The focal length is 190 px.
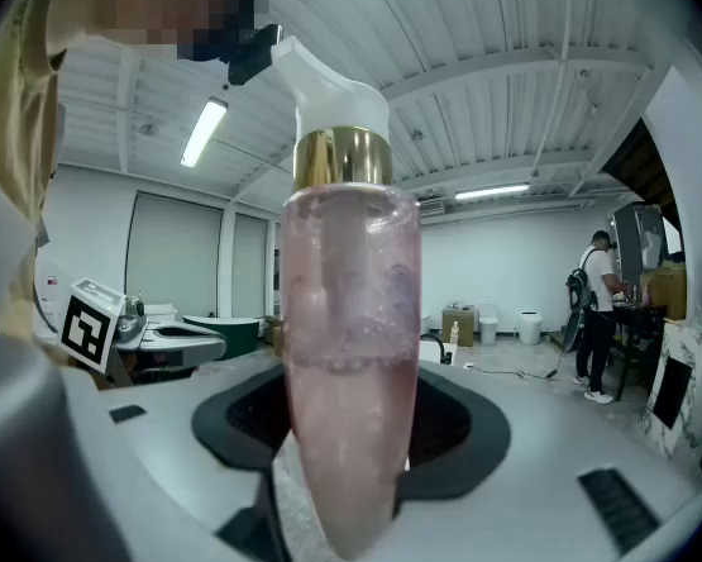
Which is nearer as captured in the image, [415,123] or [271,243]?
[415,123]

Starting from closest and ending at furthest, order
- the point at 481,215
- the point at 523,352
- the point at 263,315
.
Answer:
the point at 523,352, the point at 481,215, the point at 263,315

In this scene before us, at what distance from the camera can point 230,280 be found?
3.182 metres

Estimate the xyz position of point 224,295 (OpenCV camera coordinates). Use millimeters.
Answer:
(-2281, 288, 3096)

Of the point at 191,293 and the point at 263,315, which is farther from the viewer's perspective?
the point at 263,315

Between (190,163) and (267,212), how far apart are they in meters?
2.212

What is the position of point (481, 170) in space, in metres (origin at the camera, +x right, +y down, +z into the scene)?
(1.836, -1.528, 2.114)

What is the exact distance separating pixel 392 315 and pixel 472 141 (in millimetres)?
2824

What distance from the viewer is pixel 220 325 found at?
242.6 centimetres

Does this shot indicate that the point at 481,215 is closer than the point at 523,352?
No

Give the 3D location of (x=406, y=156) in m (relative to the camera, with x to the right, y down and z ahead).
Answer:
(0.758, -1.680, 2.228)

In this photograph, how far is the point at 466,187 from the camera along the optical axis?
114.00 inches

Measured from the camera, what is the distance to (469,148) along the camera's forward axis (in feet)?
6.240

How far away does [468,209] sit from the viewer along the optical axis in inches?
137.19

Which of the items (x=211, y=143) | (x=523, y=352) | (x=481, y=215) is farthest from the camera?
(x=481, y=215)

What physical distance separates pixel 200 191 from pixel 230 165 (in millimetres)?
796

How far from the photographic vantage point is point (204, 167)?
2156mm

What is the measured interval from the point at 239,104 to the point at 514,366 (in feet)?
14.483

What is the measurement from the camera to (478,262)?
3462mm

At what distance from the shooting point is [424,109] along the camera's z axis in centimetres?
141.8

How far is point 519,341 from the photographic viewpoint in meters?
2.778

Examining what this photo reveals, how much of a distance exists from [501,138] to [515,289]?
2.751 metres

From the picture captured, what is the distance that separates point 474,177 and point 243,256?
426.6 cm
